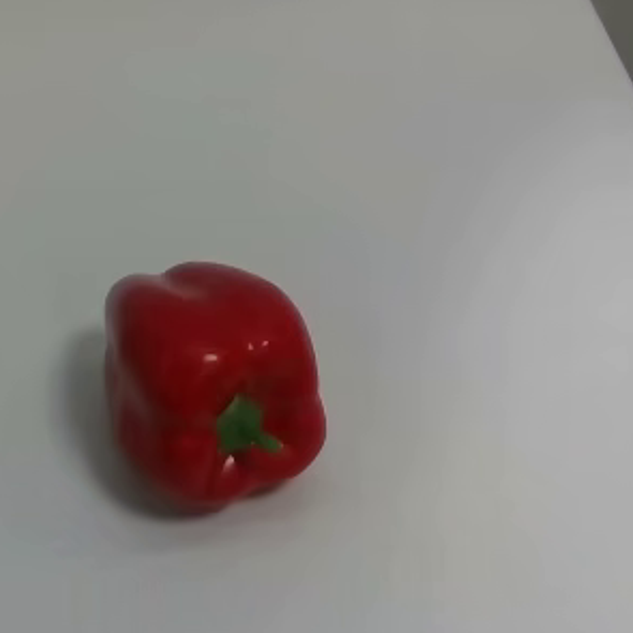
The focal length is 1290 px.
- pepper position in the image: <211, 387>
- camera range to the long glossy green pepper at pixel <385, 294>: long glossy green pepper not visible
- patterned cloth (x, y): patterned cloth not found
